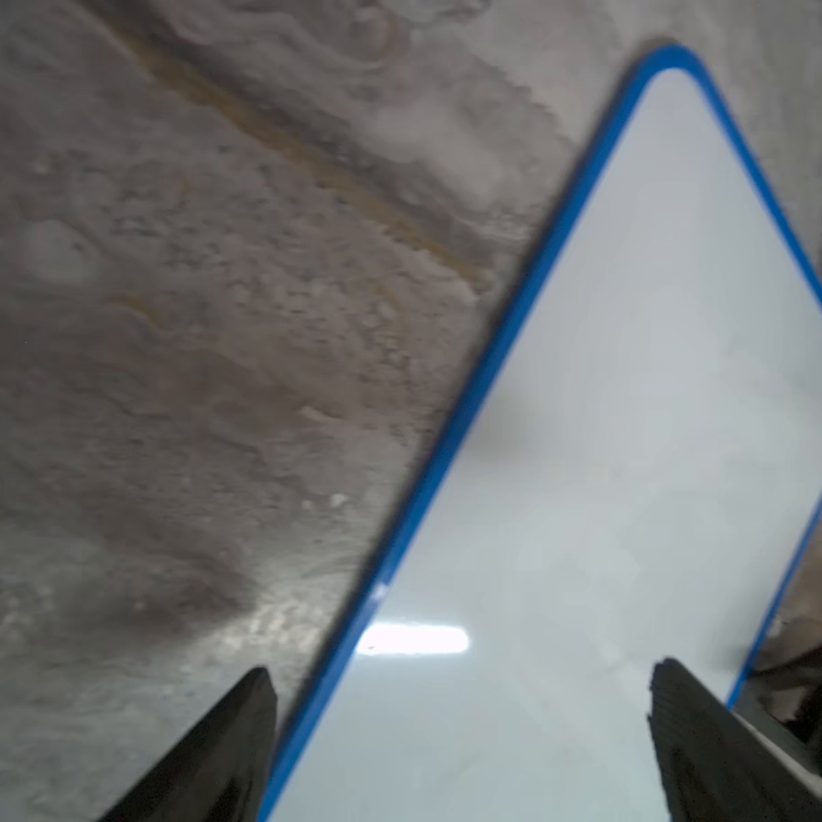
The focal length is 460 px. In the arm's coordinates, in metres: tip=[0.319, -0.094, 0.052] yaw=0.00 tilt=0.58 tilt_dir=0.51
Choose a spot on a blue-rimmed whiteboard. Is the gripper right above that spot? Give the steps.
Blue-rimmed whiteboard: at (610, 515)
Spot straight below the gripper: (395, 588)
Error right in the image ≈ 0.082 m
Error up in the image ≈ 0.004 m
Image right, in the arm's axes = (cos(yaw), sin(yaw)) = (cos(0.00), sin(0.00)) = (1.000, 0.000)
Image up, in the arm's axes = (-sin(yaw), cos(yaw)) = (0.000, 1.000)
Move = error right × image right + error up × image up = 0.082 × (1.000, 0.000) + 0.004 × (0.000, 1.000) = (0.082, 0.004) m
Goal = tip + move = (0.319, -0.094) + (0.082, 0.004) = (0.401, -0.090) m
Distance to move = √(0.082² + 0.004²) = 0.082 m
Lined up (within 0.02 m)? 0.082 ≥ 0.02, so no
